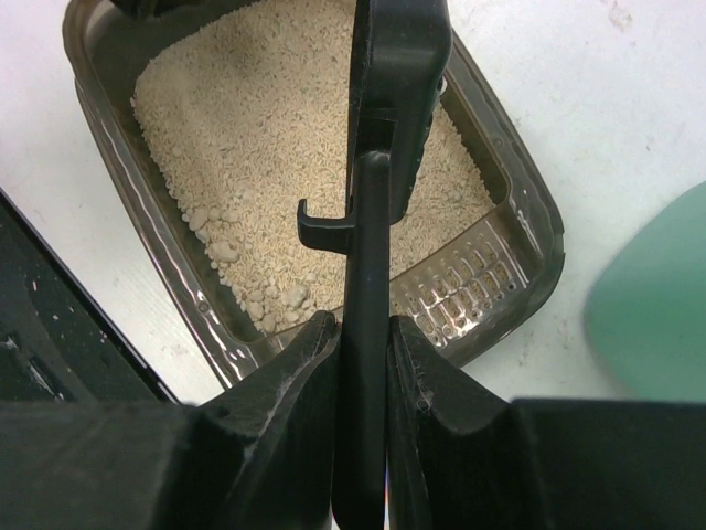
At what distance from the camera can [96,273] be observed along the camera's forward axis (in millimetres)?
406

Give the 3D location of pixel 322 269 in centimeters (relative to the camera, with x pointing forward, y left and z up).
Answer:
(38.5, 2.4, -0.4)

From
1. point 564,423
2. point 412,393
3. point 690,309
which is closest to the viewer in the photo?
point 564,423

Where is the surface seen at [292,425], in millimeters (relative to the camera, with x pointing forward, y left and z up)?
(67, 8, -22)

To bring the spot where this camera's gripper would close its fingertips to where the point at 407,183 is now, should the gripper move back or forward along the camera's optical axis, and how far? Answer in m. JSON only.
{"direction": "forward", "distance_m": 0.026}

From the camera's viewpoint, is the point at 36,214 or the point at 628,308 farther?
the point at 36,214

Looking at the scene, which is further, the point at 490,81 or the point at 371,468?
the point at 490,81

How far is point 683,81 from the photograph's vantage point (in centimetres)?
38.8

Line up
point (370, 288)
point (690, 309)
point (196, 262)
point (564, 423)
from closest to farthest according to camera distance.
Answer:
point (564, 423), point (370, 288), point (690, 309), point (196, 262)

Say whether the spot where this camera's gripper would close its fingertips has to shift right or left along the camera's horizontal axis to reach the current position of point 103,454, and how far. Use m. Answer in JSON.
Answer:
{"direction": "left", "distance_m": 0.019}

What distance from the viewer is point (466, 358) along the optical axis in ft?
0.996

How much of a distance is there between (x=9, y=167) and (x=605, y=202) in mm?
507

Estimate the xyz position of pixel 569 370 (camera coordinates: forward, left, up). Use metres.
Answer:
(0.368, -0.170, -0.083)

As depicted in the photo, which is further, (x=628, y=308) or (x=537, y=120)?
(x=537, y=120)

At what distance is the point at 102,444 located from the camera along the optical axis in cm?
3.2

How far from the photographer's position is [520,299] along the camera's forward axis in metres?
0.300

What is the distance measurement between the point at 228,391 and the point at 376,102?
0.105 meters

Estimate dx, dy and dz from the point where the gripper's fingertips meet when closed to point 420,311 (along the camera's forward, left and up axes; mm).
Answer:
(164, -42, -13)

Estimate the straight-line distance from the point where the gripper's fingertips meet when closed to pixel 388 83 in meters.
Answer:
0.076

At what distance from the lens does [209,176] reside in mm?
394

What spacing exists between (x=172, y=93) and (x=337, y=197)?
16.4cm

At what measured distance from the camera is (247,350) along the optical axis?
32.7 centimetres

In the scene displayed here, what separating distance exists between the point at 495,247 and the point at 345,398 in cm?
22.7

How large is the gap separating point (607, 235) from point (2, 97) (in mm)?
533

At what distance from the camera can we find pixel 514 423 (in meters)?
0.032

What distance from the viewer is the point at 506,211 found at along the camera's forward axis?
31.1cm

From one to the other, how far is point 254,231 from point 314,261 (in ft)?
0.181
